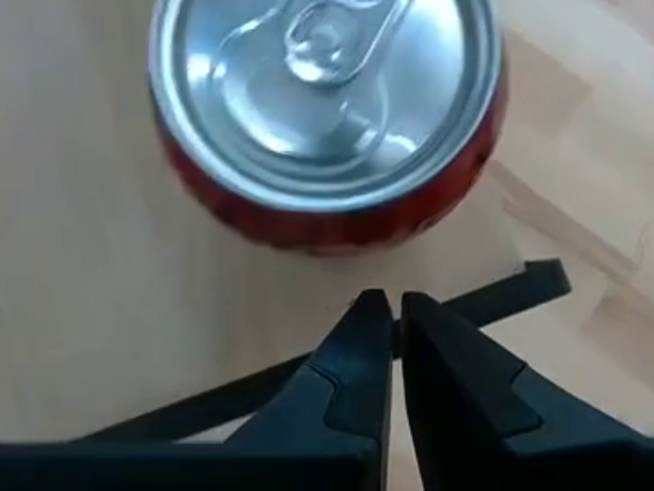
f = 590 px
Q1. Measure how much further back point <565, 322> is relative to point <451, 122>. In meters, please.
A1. Roughly 0.245 meters

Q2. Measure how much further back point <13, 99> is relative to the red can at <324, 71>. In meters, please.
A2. Roughly 0.120 meters

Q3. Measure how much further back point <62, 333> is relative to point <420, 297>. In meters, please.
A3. Roughly 0.113 meters

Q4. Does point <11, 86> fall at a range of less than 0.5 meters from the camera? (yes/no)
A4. Yes

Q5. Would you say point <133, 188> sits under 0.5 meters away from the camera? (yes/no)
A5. Yes

